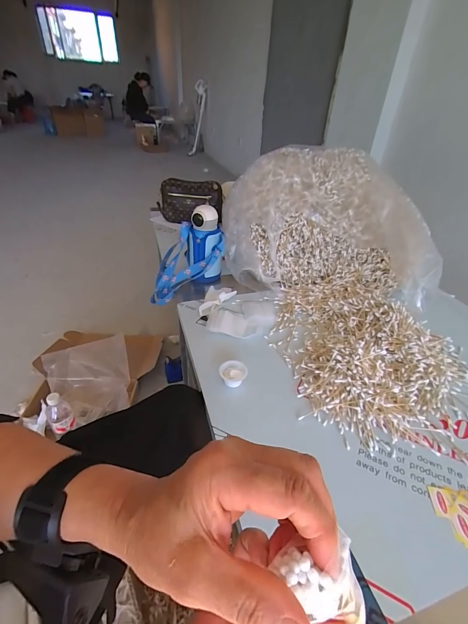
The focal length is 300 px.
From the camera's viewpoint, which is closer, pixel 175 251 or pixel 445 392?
pixel 445 392

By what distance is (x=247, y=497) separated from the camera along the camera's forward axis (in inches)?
5.79

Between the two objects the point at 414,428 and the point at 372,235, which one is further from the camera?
the point at 372,235

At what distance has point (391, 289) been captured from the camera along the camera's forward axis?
825mm

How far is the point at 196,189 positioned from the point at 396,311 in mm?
841

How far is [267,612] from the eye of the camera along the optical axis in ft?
0.425

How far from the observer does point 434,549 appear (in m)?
0.386

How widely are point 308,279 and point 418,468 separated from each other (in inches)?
20.86

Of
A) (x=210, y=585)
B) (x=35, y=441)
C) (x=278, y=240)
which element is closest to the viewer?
(x=210, y=585)

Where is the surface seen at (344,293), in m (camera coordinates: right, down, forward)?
(0.303, -0.050, 0.821)

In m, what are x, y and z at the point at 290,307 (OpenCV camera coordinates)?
(0.147, -0.013, 0.782)

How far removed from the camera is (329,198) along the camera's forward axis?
2.712 ft

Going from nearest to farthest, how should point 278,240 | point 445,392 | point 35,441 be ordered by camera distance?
point 35,441 < point 445,392 < point 278,240

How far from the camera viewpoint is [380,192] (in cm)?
82.0

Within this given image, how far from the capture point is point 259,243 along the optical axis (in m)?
0.837

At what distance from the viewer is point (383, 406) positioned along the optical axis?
523 millimetres

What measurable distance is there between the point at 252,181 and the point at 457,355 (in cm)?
66.7

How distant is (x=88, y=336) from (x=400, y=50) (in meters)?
1.913

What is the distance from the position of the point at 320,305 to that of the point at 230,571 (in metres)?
0.691

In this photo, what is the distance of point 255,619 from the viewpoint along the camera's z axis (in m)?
0.129

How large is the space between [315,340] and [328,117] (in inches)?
75.61

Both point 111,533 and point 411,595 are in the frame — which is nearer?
point 111,533

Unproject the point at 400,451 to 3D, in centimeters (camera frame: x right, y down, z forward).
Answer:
(27.0, 22.7, 48.6)
